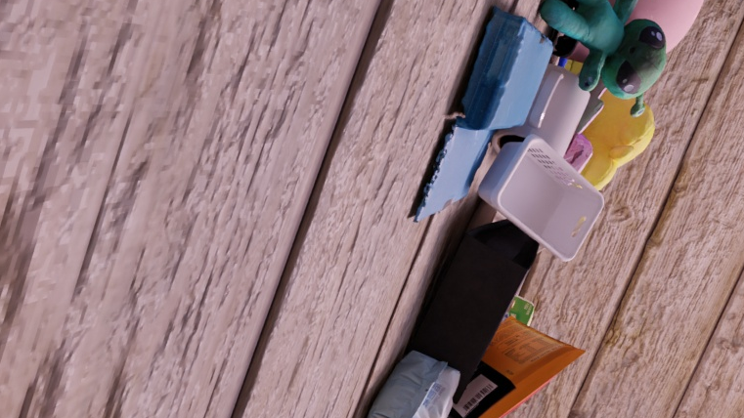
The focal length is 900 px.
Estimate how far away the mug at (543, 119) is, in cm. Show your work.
Edge pixels: (495, 147), (577, 75)
Actual size ≈ 11.2 cm
Size in pixels = √((577 - 495)² + (147 - 75)²) = 109 px
Depth = focal length · actual size / size in pixels = 900 · 11.2 / 109 = 92.5 cm
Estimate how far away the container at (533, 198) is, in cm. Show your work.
Edge pixels: (495, 158), (590, 231)
Actual size ≈ 12.0 cm
Size in pixels = √((590 - 495)² + (231 - 158)²) = 120 px
Depth = focal length · actual size / size in pixels = 900 · 12.0 / 120 = 90.0 cm
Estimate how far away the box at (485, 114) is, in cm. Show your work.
Edge pixels: (501, 10), (420, 221)
Actual size ≈ 19.1 cm
Size in pixels = √((501 - 420)² + (221 - 10)²) = 226 px
Depth = focal length · actual size / size in pixels = 900 · 19.1 / 226 = 76.1 cm
